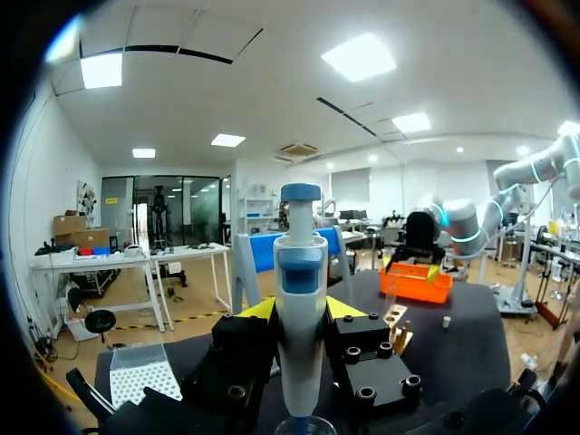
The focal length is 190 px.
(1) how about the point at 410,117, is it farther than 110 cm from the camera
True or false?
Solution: True.
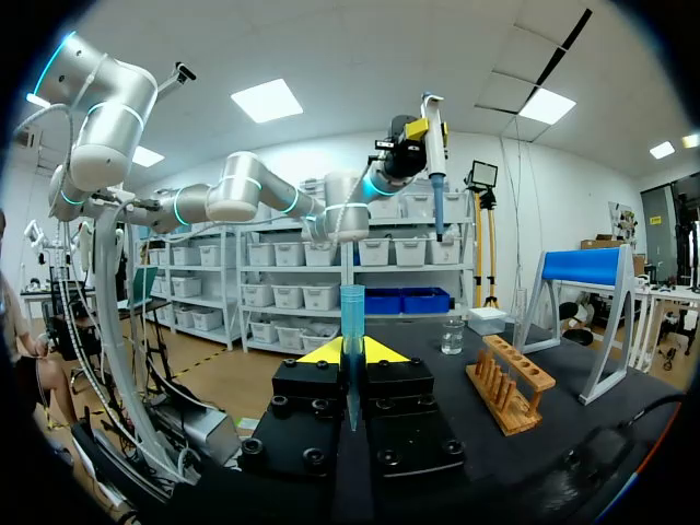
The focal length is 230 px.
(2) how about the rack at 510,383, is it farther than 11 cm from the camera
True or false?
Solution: True.
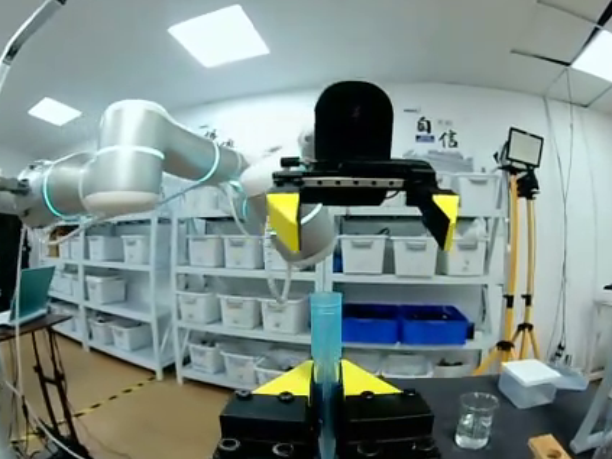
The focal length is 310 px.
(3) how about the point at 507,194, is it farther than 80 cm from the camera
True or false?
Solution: True.
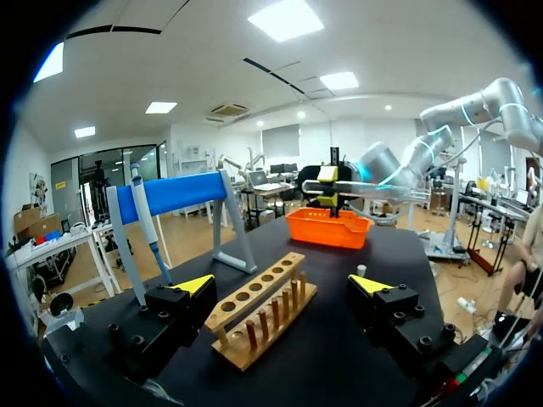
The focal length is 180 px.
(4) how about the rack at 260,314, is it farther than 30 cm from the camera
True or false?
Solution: False.
